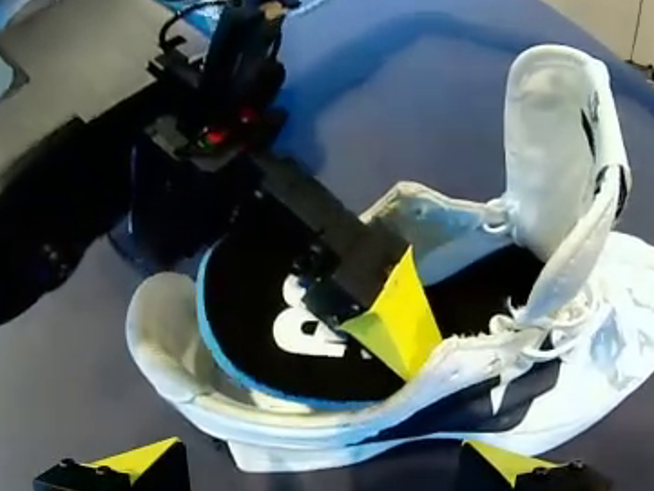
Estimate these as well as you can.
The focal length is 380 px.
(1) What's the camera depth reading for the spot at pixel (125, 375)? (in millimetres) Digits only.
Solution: 246
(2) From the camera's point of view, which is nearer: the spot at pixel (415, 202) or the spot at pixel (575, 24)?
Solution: spot at pixel (415, 202)
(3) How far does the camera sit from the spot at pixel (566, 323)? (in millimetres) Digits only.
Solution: 113
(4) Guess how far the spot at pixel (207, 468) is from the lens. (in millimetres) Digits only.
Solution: 194
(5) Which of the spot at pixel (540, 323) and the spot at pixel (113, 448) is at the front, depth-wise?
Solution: spot at pixel (540, 323)
